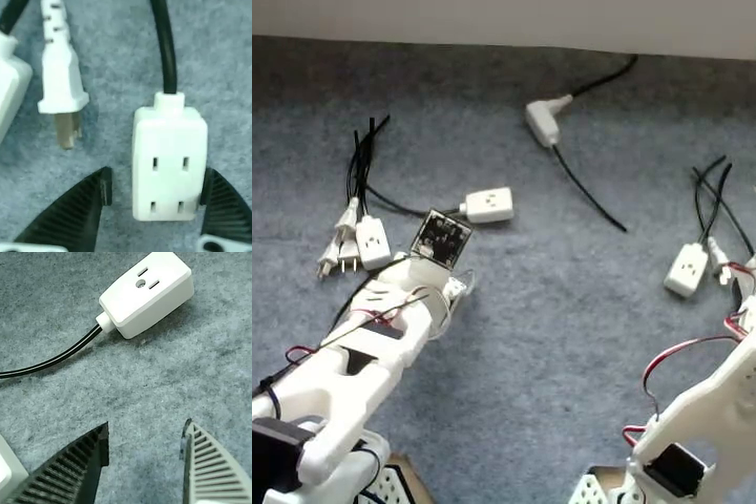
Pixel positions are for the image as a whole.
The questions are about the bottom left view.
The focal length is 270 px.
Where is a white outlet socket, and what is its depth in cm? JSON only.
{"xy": [147, 291], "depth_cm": 14.4}
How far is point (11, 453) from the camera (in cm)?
14.1
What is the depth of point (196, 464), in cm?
9.5
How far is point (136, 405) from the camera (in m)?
0.14
